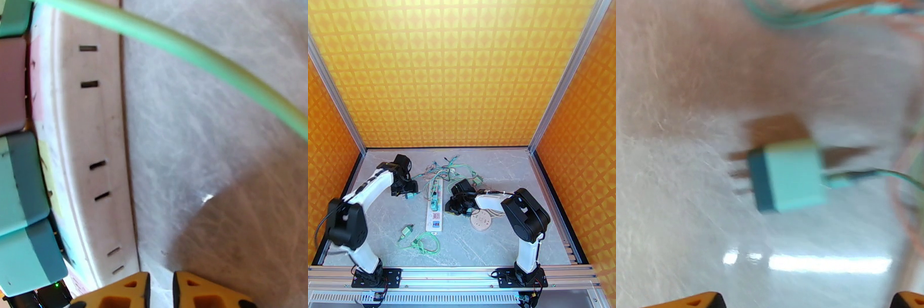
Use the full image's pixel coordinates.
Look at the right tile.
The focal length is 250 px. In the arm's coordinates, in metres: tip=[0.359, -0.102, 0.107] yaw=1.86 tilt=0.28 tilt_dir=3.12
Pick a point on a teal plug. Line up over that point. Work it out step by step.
Teal plug: at (791, 176)
Going straight down, the gripper lands at: (795, 219)
Gap right in the picture ≈ -0.003 m
Gap up in the picture ≈ 0.038 m
Picture right, in the arm's axes = (cos(yaw), sin(yaw)) = (cos(1.86), sin(1.86)) = (-0.285, 0.958)
Picture up, in the arm's axes = (-sin(yaw), cos(yaw)) = (-0.958, -0.285)
Move = gap right × picture right + gap up × picture up = -0.003 × (-0.285, 0.958) + 0.038 × (-0.958, -0.285) = (-0.036, -0.014) m
Goal = tip + move = (0.359, -0.102) + (-0.036, -0.014) = (0.323, -0.116) m
Length of the move = √((-0.036)² + (-0.014)²) = 0.039 m
Lined up already (within 0.02 m)? 0.039 ≥ 0.02, so no
